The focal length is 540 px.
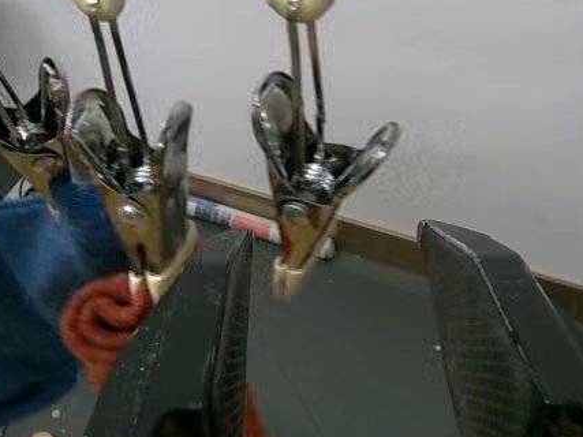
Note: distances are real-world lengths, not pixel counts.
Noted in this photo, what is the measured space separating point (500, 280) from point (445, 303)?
0.019 meters

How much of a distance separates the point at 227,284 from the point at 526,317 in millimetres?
41

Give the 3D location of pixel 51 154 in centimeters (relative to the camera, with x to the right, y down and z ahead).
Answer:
(-9.8, -2.6, 21.4)

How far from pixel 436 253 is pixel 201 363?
5.0 centimetres

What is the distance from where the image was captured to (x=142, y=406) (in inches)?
2.46

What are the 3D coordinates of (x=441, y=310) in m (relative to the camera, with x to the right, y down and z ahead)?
(0.027, 0.016, 0.095)

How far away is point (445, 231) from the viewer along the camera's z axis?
0.095 m

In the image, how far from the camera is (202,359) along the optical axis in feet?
0.217

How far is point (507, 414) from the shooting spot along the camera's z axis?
0.067 metres

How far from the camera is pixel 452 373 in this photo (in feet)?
0.291

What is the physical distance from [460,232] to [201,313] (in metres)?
0.047

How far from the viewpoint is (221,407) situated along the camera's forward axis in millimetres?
67

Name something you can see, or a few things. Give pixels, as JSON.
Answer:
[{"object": "end clip", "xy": [298, 179]}]

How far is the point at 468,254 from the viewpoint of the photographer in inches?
3.22

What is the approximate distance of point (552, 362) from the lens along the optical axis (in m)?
0.064
